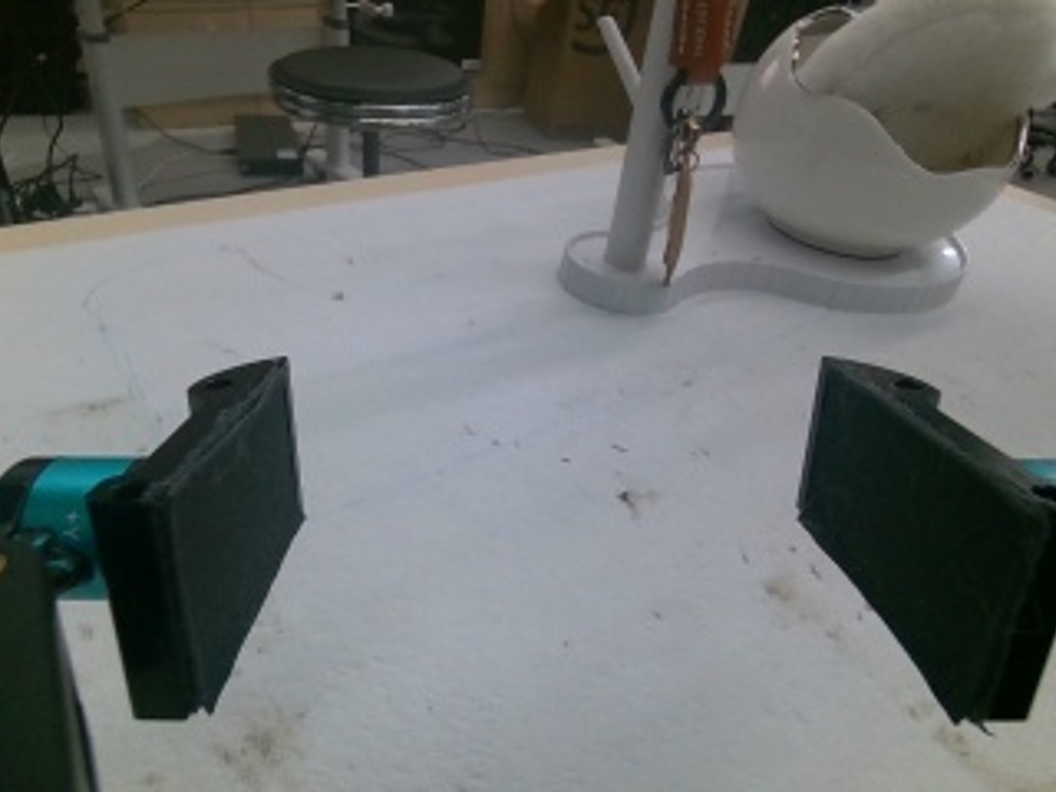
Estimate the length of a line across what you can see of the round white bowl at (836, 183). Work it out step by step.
True size ≈ 12.5 cm
Opposite edges: (751, 80), (972, 218)
Apparent size = √((972 - 751)² + (218 - 80)²) = 261 px
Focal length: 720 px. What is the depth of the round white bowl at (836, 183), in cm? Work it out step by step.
Depth = focal length · true size / apparent size = 720 · 12.5 / 261 = 34.5 cm
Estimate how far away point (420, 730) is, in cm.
16.0
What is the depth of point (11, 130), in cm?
201.0
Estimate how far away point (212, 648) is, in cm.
7.6
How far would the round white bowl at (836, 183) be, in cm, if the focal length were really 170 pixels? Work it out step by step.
Depth = focal length · true size / apparent size = 170 · 12.5 / 261 = 8.1 cm
